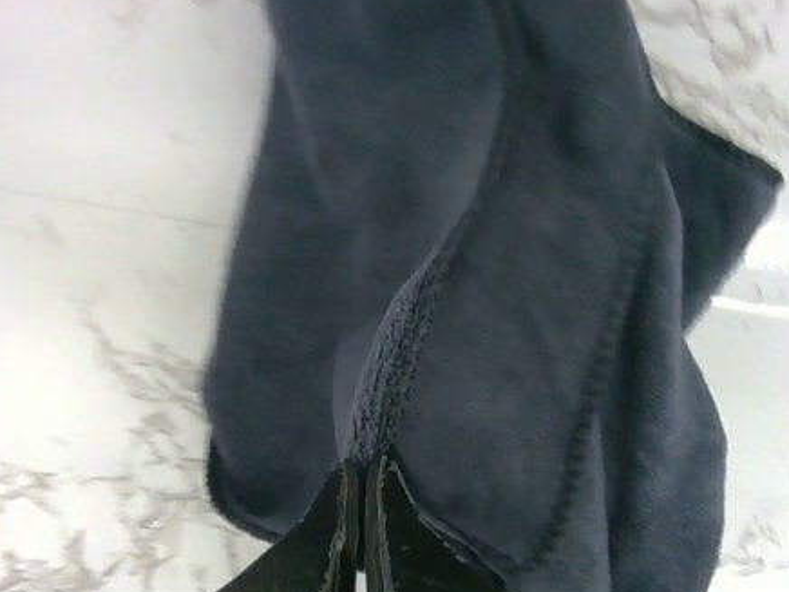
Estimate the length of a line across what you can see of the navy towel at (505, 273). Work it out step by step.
Actual size ≈ 15.5 cm
Endpoints: (238, 235), (707, 302)
Size in the image = sqrt((707 - 238)^2 + (302 - 235)^2) = 474 px
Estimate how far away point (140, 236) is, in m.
0.268
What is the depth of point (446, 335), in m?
0.178
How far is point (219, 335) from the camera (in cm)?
24.6
